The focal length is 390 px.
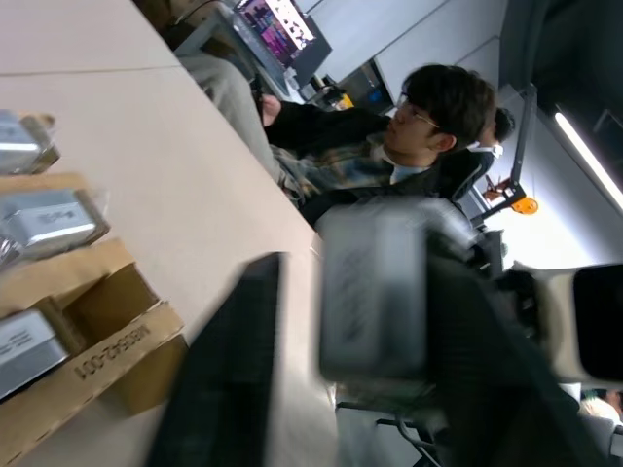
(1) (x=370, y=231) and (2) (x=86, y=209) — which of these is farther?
(2) (x=86, y=209)

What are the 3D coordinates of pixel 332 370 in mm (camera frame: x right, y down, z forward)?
(5, 29, 83)

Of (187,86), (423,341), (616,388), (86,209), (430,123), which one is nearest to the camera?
(423,341)

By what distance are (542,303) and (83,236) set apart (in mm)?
208

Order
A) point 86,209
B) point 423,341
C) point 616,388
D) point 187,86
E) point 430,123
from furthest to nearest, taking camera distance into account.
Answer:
point 430,123 → point 187,86 → point 86,209 → point 616,388 → point 423,341

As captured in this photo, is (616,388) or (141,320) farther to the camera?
(141,320)

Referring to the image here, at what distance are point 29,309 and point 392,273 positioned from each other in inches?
5.35

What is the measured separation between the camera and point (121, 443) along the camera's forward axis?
187 millimetres

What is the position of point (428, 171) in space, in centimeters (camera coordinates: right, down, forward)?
(29.1, -15.7, 95.0)

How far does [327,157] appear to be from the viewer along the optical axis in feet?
3.101

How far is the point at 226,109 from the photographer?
677 mm

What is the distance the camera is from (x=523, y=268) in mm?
166

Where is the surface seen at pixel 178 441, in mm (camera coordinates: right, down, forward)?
(-23, 36, 66)

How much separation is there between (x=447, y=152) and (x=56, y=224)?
0.912 meters

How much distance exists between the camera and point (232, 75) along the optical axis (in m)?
0.691

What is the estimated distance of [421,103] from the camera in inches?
35.48

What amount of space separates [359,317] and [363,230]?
21 mm

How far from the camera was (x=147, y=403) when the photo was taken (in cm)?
19.9

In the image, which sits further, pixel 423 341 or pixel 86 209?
pixel 86 209

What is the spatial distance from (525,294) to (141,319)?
7.03 inches

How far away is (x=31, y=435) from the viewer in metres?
0.128

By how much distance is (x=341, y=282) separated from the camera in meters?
0.087

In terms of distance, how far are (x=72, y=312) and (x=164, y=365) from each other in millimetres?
55
